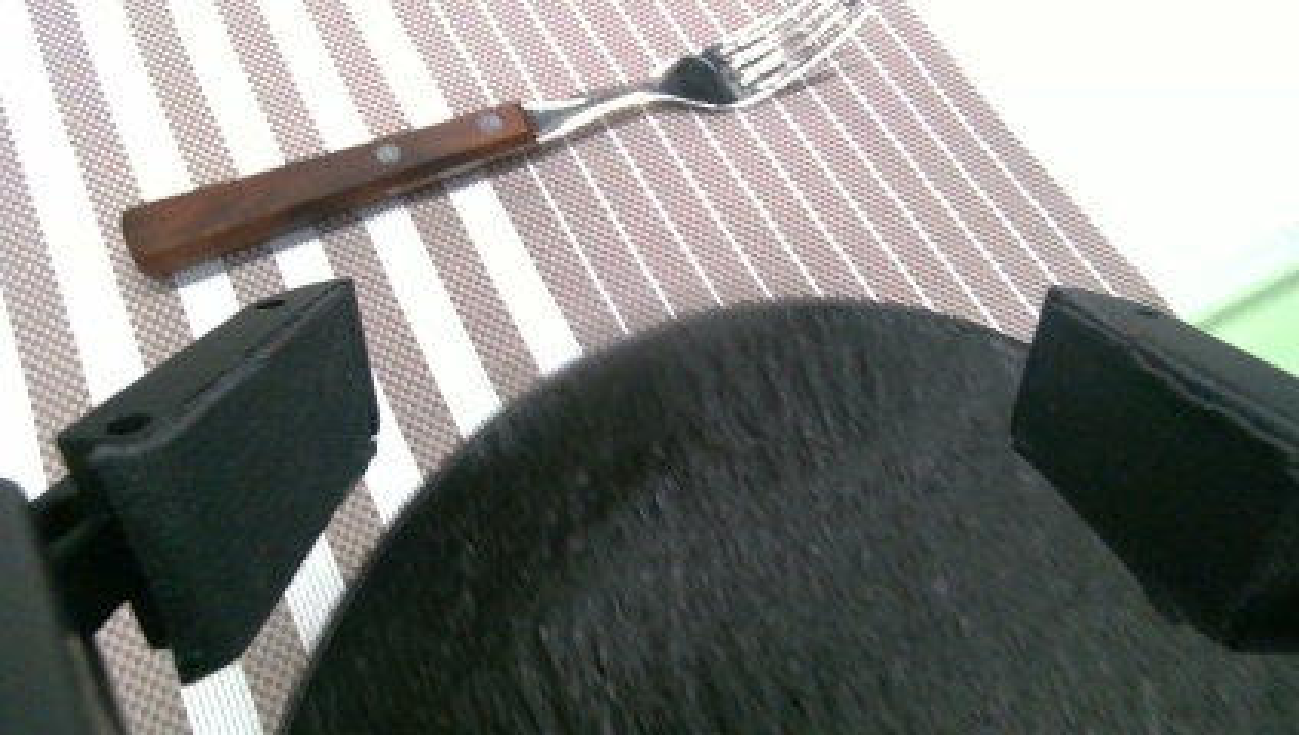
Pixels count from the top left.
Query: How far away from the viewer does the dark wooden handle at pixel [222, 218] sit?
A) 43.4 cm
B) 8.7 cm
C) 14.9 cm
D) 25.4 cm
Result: C
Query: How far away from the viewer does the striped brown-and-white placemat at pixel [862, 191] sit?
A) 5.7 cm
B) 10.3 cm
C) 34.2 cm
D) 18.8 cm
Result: D
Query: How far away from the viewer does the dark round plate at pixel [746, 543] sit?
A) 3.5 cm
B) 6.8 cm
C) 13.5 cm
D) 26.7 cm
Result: C
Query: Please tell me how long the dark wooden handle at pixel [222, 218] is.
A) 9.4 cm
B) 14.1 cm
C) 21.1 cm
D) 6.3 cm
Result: A
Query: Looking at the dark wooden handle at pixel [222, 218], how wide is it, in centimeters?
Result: 1.3 cm
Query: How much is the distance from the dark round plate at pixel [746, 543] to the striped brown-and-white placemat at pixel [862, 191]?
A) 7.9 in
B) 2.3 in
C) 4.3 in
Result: C
